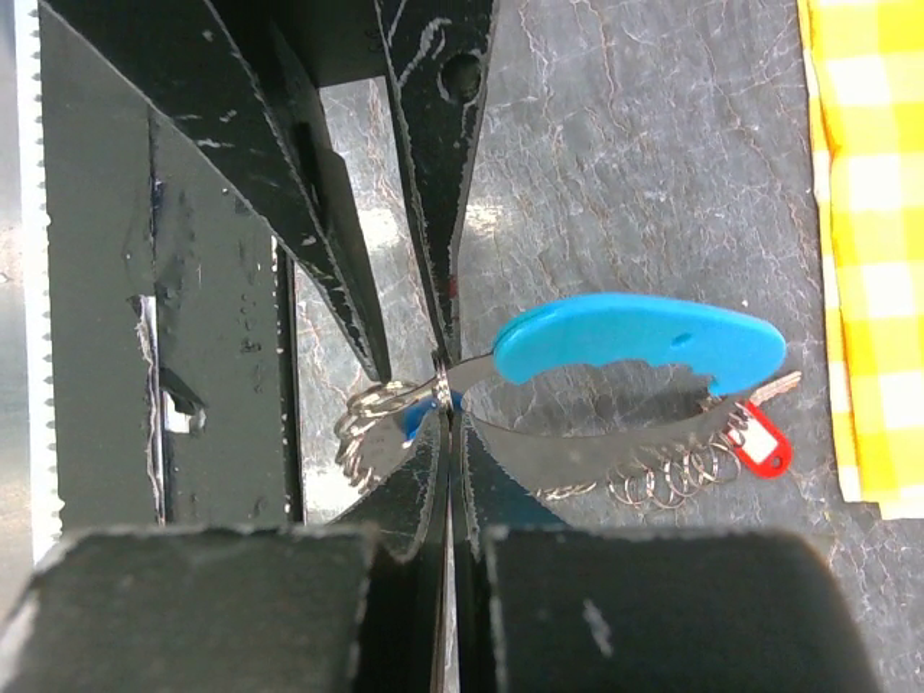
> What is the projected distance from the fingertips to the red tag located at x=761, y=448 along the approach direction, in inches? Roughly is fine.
2 inches
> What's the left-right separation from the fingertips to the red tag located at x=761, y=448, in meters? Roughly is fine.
0.14 meters to the right
